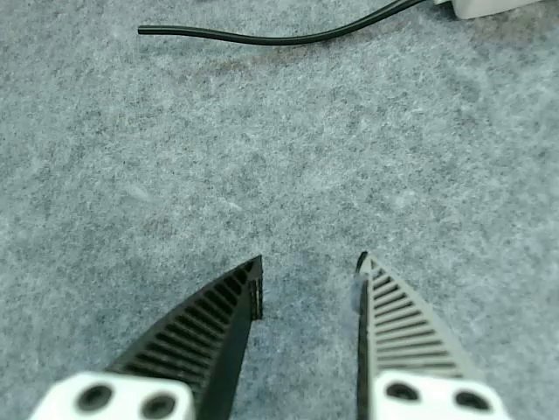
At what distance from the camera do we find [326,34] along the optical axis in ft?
0.557

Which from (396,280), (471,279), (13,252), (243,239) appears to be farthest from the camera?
(13,252)

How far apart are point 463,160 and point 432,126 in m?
0.018

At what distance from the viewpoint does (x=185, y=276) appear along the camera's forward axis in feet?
0.525

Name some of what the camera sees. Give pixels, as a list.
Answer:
- white block [499,8]
- black cord [288,40]

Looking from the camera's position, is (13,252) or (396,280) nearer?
(396,280)

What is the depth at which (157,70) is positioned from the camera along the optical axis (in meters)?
0.190

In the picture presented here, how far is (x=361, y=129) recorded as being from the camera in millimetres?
158

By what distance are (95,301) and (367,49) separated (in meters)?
0.155

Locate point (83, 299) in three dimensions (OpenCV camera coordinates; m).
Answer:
(-0.083, 0.038, 0.168)

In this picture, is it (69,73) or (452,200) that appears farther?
(69,73)

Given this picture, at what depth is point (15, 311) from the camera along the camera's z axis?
0.174m

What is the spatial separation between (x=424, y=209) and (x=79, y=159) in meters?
0.155

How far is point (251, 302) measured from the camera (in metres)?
0.120

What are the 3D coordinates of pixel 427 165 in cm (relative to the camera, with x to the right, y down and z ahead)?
(5.6, -1.7, 14.9)

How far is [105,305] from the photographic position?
6.47 inches

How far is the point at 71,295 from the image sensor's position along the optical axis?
169mm

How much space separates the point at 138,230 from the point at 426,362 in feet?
0.423
